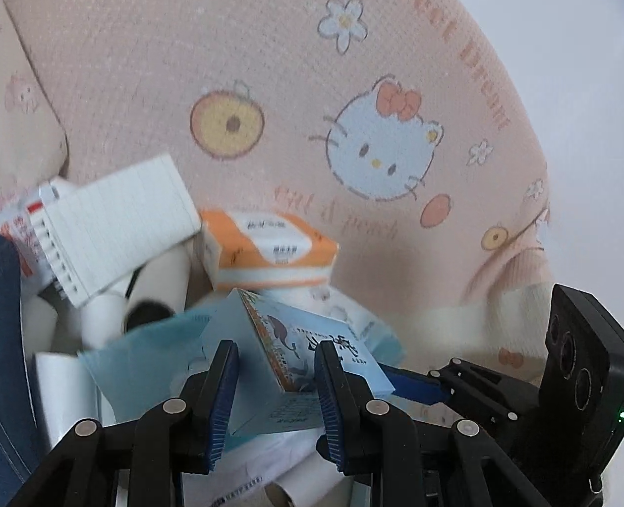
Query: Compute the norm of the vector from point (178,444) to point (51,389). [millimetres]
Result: 113 mm
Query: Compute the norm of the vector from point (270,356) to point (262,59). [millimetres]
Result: 233 mm
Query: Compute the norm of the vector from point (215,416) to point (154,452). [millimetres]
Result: 22 mm
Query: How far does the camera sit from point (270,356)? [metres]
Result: 0.110 m
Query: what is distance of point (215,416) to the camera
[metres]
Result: 0.072 m
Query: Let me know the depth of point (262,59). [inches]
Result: 8.6 in
